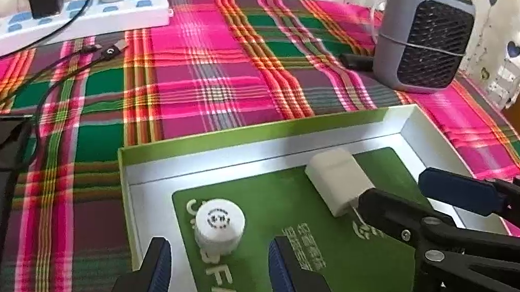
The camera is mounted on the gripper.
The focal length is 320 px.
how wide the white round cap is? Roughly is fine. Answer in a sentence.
The white round cap measures 26 mm across.
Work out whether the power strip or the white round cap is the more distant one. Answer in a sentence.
Comparing the white round cap and the power strip, the more distant object is the power strip.
